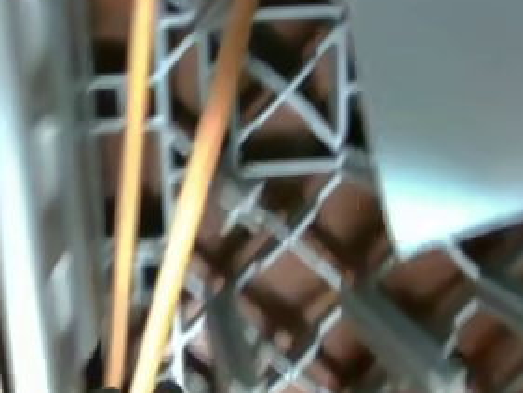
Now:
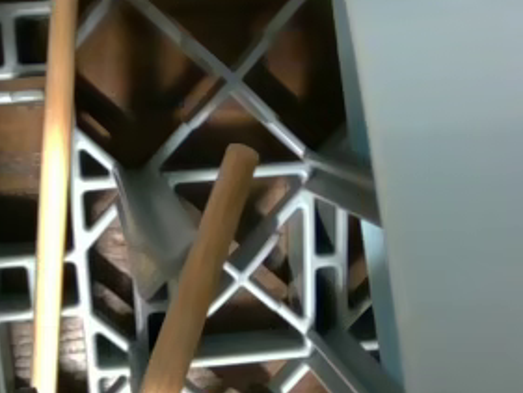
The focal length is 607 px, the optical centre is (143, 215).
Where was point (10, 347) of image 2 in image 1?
[103, 158]
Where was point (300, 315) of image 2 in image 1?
[334, 131]
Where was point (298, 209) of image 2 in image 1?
[333, 43]
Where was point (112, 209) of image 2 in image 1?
[186, 41]
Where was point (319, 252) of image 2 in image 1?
[350, 80]
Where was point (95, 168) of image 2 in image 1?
[173, 8]
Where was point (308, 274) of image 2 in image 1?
[341, 98]
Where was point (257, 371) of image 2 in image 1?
[300, 185]
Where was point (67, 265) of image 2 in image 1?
[150, 88]
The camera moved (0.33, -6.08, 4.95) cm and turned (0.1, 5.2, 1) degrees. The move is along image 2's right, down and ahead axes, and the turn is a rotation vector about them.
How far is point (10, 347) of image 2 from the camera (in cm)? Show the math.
Match in image 1: (103, 158)
Lens distortion: small
Corrected for the turn = (103, 158) rotated by (-0.1, -5.2, -1) degrees = (46, 160)
Shift in y = 160 - 347 = -187 px
Pixels from centre = 160 - 215 = -55 px
Depth = (focal length * move down - pixels from centre * move ahead) / shift = (607 * (-6.08) - (-55) * 4.95) / (-187) = (-3690.56 - (-272.25)) / (-187) = -3418.31 / (-187) = 18.3 cm
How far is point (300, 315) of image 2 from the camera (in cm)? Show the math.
Match in image 1: (334, 131)
Lens distortion: small
Corrected for the turn = (334, 131) rotated by (-0.1, -5.2, -1) degrees = (274, 131)
Shift in y = 131 - 315 = -184 px
Pixels from centre = 131 - 215 = -84 px
Depth = (focal length * move down - pixels from centre * move ahead) / shift = (607 * (-6.08) - (-84) * 4.95) / (-184) = (-3690.56 - (-415.8)) / (-184) = -3274.76 / (-184) = 17.8 cm
